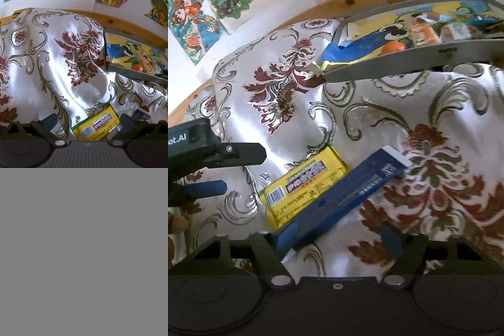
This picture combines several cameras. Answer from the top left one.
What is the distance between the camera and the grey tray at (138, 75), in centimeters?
25.4 centimeters
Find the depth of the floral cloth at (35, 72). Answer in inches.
6.9 inches
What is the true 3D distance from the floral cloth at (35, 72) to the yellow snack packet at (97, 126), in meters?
0.163 meters
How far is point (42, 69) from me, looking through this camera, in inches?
6.6 inches
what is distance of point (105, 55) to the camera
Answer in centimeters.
28.2 centimeters
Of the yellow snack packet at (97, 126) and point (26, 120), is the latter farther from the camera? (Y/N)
N
